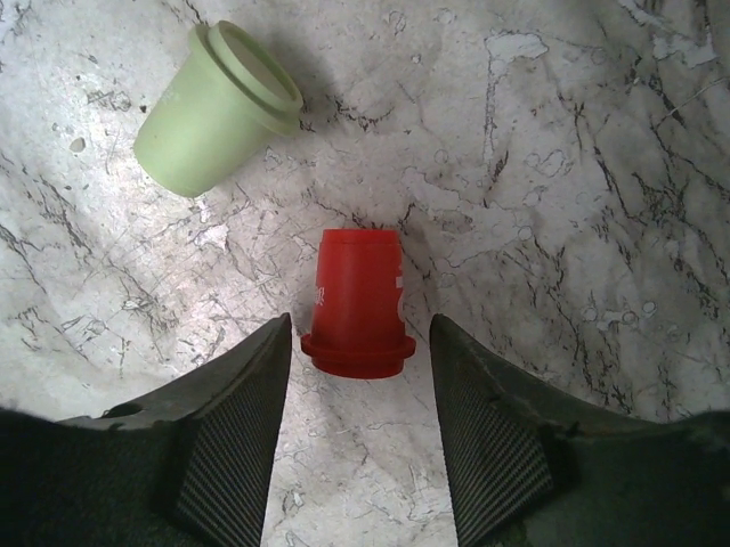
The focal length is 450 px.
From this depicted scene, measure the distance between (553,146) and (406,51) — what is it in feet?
0.189

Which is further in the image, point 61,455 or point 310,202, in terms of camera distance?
point 310,202

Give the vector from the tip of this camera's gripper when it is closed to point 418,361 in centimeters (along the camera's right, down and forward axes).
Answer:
(2.5, 1.4, 1.9)

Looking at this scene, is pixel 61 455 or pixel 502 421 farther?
pixel 502 421

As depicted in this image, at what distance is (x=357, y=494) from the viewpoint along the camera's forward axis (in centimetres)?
18.3

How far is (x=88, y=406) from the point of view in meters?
0.169

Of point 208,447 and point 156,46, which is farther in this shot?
point 156,46

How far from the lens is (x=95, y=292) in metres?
0.158

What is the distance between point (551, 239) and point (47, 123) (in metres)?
0.172

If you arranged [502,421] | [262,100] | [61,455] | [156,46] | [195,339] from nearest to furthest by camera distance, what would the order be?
1. [61,455]
2. [502,421]
3. [262,100]
4. [156,46]
5. [195,339]

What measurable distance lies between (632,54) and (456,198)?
0.071 metres

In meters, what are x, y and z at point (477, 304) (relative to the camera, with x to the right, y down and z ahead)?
(0.040, 0.010, 0.163)

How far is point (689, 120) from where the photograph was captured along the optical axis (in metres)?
0.148

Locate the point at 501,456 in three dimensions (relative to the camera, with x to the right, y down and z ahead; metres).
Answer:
(0.022, 0.029, 0.073)

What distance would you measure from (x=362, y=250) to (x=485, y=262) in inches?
2.05

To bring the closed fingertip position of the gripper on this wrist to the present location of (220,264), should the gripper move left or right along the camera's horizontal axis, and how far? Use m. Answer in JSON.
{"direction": "left", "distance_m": 0.046}

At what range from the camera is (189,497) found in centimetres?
7.0

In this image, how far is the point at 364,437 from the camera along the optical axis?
0.176 meters

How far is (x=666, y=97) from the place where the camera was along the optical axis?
5.73 inches

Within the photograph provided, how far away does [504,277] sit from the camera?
0.526 feet

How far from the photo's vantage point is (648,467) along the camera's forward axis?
0.040 meters

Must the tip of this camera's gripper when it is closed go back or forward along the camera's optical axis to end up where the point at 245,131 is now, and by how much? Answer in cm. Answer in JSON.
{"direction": "back", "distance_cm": 3.0}

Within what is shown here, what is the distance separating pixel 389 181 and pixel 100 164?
0.313 feet

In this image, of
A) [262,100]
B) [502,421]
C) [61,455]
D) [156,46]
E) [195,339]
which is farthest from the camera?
[195,339]

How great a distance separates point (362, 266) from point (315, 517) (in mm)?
120

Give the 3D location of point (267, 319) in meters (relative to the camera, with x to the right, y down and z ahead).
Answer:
(-0.036, 0.016, 0.162)

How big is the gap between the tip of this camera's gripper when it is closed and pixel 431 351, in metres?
0.029
